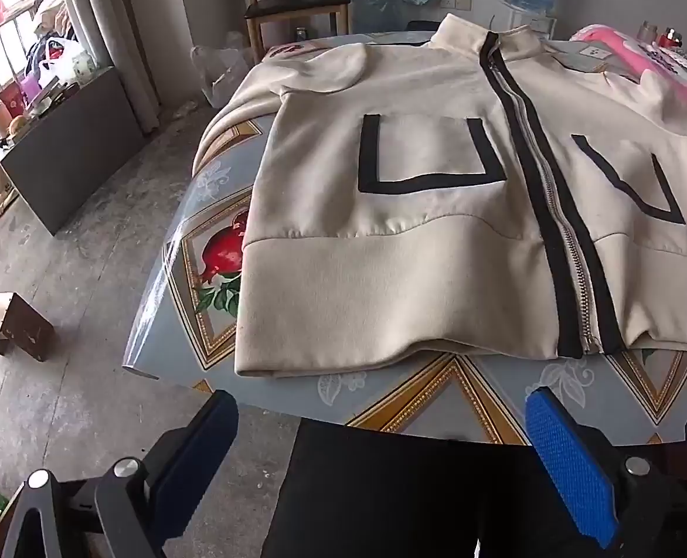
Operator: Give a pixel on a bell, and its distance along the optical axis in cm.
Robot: not in view
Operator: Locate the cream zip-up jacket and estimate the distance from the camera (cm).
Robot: (438, 248), 22.8 centimeters
